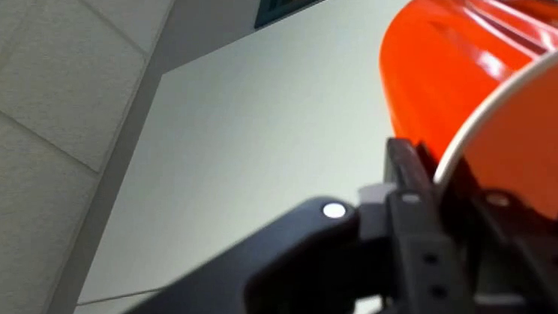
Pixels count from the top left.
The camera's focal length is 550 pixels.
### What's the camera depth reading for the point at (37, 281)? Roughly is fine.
around 1.4 meters

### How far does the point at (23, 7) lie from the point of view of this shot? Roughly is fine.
around 1.5 meters

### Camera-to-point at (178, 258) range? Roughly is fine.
around 0.9 meters

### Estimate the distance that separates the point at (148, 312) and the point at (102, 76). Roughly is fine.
around 1.7 meters

